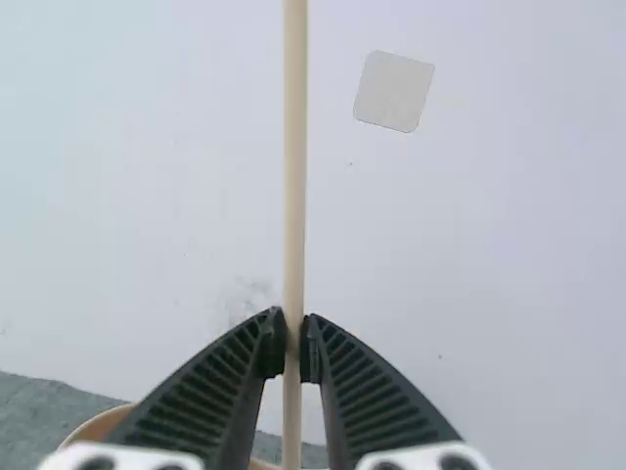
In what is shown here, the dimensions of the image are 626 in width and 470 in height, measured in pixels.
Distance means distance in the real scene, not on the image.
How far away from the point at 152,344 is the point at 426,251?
0.999ft

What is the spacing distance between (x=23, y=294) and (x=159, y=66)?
288 millimetres

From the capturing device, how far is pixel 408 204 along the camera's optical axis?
0.402 m

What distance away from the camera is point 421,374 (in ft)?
1.506

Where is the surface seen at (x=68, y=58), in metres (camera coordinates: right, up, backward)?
(-0.209, 0.153, -0.390)

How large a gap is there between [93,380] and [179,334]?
0.406 feet

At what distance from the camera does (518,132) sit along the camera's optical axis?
38.5 centimetres

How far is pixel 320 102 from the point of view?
0.385 m

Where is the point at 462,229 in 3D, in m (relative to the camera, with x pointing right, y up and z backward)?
(0.141, 0.003, -0.408)

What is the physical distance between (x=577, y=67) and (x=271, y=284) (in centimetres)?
32.4

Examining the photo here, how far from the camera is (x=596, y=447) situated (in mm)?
460

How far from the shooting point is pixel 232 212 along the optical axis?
0.418 m

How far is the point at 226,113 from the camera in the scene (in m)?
0.389

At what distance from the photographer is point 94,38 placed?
38.2cm

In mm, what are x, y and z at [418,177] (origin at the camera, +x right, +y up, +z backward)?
(98, 50, -398)

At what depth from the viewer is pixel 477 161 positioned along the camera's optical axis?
393 millimetres

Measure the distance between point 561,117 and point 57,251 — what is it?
1.604 feet

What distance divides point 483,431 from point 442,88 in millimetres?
351
